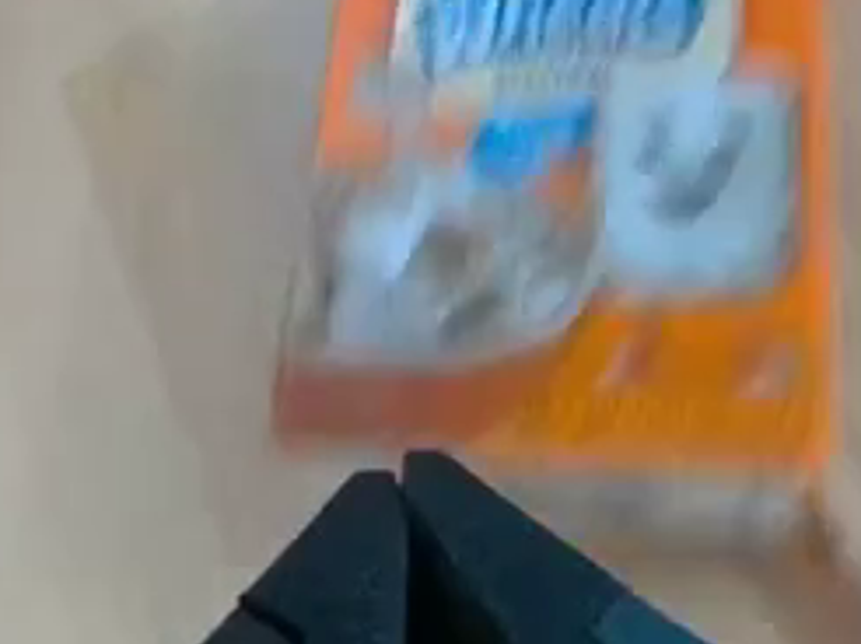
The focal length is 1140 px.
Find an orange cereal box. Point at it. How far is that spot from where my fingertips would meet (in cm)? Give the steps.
Where the fingertips would meet: pixel (402, 494), depth ~ 10.9 cm
Orange cereal box: pixel (561, 316), depth ~ 15.0 cm
Ahead = object depth - fingertip depth = 15.0 - 10.9 = 4.1 cm
Right of the fingertips ~ 2.5 cm
Down from the fingertips ~ -1.6 cm
Distance = sqrt(ahead**2 + right**2 + down**2) = sqrt(4.1**2 + 2.5**2 + (-1.6)**2) = 5.1 cm
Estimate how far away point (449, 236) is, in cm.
15.9
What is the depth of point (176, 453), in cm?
20.9
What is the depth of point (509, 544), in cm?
8.3
